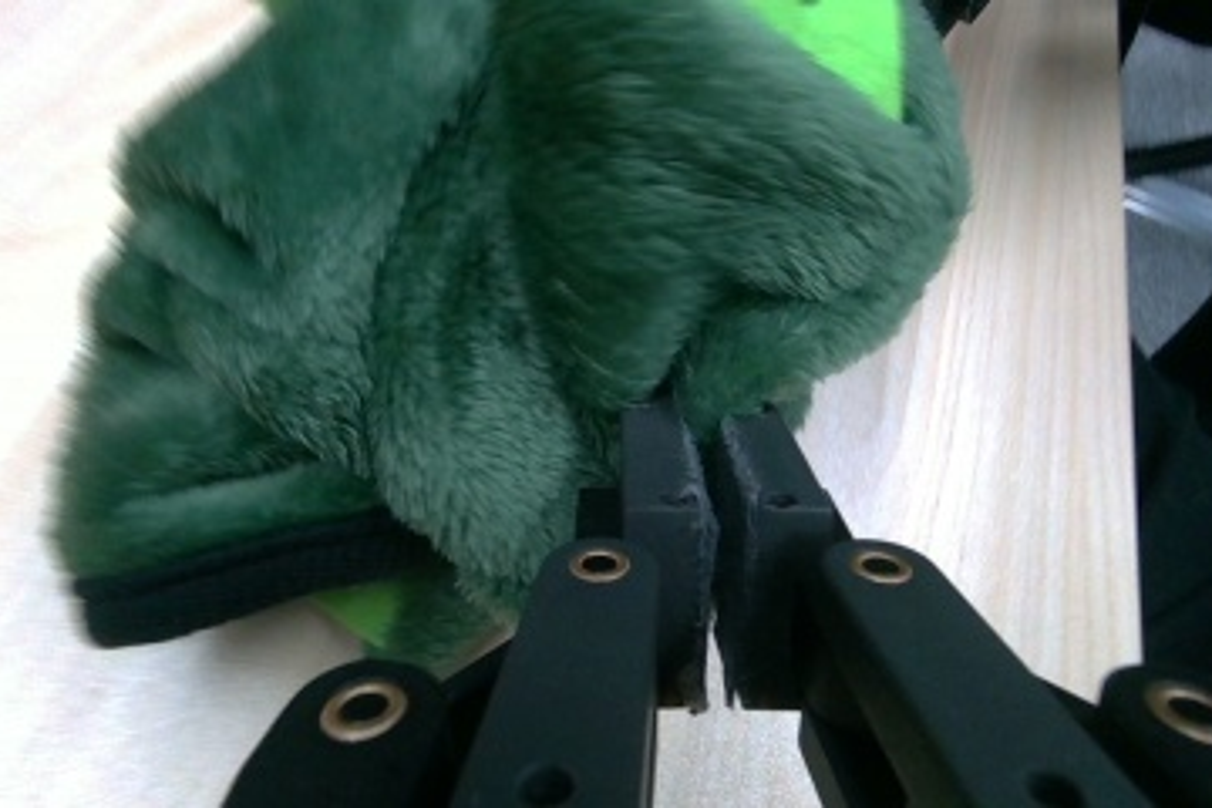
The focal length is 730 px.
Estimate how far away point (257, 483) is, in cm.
9.6
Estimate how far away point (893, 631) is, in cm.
6.2
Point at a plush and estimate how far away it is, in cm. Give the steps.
Location: (506, 213)
Edges: (89, 331), (890, 331)
Apparent size = 890 - 89 = 801 px
Real size ≈ 11.2 cm
Depth = focal length × real size / apparent size = 730 × 11.2 / 801 = 10.2 cm
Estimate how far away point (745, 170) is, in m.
0.09
